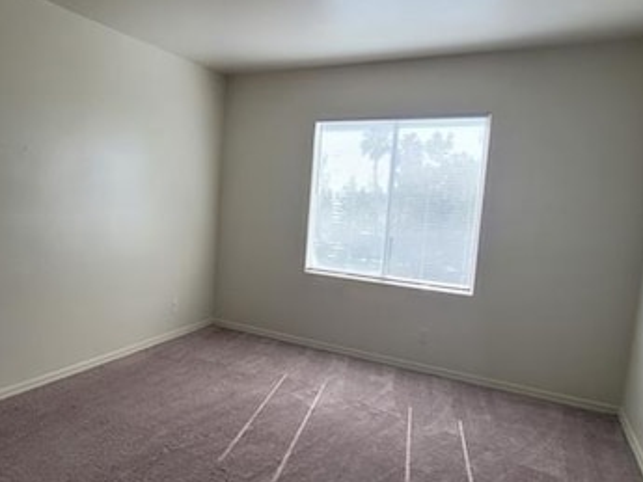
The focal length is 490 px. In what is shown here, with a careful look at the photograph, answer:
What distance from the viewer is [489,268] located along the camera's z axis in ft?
13.7

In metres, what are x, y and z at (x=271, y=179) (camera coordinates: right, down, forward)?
(-0.54, -0.60, 4.82)

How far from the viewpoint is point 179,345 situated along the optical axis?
14.3 ft

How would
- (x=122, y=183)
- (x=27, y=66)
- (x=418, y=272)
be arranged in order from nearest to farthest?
(x=27, y=66)
(x=122, y=183)
(x=418, y=272)

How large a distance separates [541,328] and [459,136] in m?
1.60

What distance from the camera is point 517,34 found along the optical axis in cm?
370

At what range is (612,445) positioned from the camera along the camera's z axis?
3.41m

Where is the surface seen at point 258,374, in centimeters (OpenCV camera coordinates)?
(-53, 106, 387)

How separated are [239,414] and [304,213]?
2126 mm

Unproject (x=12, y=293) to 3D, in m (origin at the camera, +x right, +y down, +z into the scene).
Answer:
(-2.01, 0.34, 2.86)

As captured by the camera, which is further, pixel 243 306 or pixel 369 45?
pixel 243 306

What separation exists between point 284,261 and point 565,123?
247cm

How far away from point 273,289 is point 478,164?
2.11 m

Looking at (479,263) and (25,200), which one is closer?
(25,200)

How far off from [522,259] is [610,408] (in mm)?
1175

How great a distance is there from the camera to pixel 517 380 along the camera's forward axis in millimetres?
4154

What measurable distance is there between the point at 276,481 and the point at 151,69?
323cm

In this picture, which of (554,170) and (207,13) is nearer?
(207,13)

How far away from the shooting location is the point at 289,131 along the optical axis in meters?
4.72

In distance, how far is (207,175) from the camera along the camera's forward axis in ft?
15.8

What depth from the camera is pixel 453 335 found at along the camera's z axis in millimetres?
4285

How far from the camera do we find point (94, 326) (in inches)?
141

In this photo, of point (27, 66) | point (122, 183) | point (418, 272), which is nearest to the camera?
point (27, 66)
